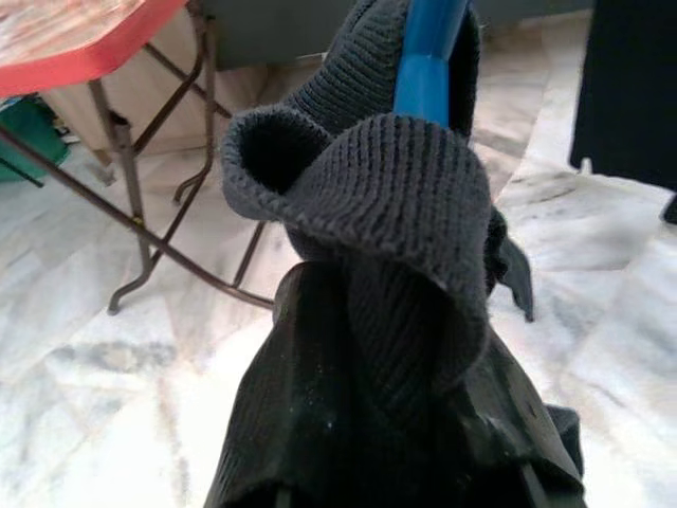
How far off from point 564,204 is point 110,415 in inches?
43.85

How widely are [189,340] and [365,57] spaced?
1000 mm

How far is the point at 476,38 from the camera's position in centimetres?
9.0

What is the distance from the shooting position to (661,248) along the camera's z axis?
2.818ft

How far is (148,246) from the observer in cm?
88.9

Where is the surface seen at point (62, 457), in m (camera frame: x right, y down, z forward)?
(-0.580, 0.422, 0.879)

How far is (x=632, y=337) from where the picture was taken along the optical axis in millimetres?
768

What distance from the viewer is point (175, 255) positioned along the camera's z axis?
0.83 m

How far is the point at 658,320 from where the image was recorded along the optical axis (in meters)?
0.78

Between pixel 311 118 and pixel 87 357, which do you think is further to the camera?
pixel 87 357

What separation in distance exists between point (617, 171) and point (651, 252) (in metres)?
0.20

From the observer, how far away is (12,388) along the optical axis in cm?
101.9

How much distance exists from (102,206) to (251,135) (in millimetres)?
812

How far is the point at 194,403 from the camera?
2.906 feet

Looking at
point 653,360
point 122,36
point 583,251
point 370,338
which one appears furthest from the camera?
point 583,251

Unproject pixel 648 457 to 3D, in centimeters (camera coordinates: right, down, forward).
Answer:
(47.0, 31.2, 65.2)

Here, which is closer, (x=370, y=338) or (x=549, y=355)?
(x=370, y=338)
